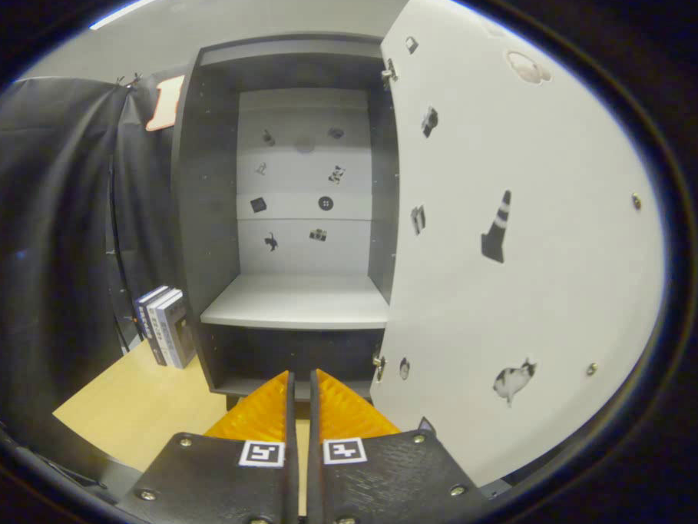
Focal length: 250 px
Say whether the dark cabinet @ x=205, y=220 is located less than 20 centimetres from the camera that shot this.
no
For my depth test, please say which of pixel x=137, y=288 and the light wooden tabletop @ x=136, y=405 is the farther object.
The farther one is pixel x=137, y=288.
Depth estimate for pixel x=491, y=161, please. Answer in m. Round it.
0.16 metres or so.
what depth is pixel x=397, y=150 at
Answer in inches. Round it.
Around 15 inches.
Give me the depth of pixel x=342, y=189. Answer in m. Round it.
Maybe 0.62 metres.
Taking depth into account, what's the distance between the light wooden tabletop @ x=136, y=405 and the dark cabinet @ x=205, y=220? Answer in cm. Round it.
Roughly 60 centimetres in a straight line.
